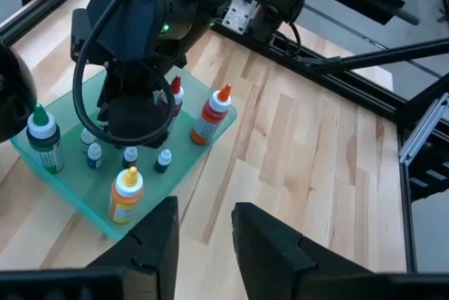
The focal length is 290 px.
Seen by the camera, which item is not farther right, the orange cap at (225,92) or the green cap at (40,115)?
the green cap
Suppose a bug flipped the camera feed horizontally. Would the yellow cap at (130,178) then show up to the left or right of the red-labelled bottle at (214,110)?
right
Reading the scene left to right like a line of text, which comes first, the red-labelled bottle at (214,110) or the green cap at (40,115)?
the green cap
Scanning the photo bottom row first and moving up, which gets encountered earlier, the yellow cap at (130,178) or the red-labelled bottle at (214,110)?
the yellow cap
